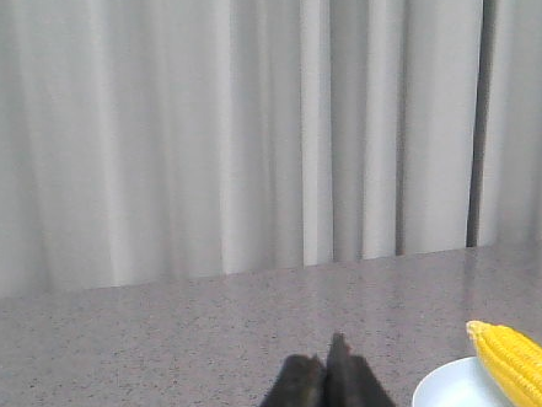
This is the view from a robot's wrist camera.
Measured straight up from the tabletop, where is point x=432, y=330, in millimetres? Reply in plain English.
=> It's 0mm up.
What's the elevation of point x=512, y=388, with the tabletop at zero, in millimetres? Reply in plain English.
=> It's 29mm up.
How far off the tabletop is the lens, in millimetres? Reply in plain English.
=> The camera is at 260mm.
